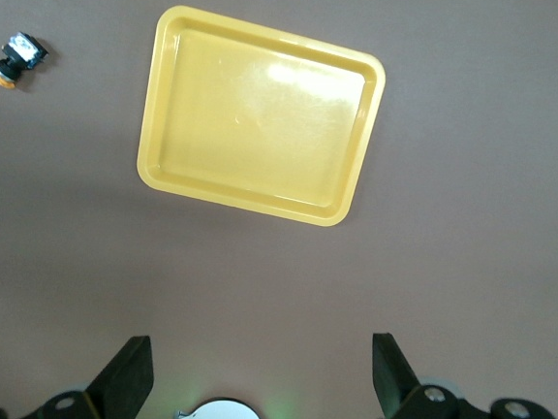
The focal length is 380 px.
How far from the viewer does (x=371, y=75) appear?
0.54 m

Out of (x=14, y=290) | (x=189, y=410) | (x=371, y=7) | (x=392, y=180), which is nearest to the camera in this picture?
(x=371, y=7)

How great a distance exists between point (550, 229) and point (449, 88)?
0.30 metres

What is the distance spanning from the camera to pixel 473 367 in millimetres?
687

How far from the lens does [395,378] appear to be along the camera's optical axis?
11.5 centimetres

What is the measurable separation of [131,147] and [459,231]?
55.0cm

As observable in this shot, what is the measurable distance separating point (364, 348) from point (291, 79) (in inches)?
19.01

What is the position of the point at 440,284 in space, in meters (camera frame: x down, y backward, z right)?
(0.130, -0.644, 0.280)

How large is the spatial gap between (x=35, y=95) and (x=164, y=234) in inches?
11.17

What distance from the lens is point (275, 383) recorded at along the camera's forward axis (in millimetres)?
696

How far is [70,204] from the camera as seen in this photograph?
1.997ft

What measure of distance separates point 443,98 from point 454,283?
1.030ft

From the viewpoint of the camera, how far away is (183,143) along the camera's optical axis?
0.59m

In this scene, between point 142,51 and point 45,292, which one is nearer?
point 142,51

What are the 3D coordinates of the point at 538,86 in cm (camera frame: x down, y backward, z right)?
(-18.8, -55.9, 39.8)

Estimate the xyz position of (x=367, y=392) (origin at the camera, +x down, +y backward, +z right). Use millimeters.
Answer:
(344, -702, 167)

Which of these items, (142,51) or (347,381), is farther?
(347,381)

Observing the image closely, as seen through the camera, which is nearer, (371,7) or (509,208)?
(371,7)

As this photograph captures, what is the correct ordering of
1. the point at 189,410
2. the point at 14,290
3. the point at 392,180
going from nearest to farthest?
the point at 392,180
the point at 14,290
the point at 189,410

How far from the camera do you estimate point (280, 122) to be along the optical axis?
0.58 metres

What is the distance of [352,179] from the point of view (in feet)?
1.89

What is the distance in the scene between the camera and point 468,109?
1.865ft

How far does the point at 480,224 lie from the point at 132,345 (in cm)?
61.6
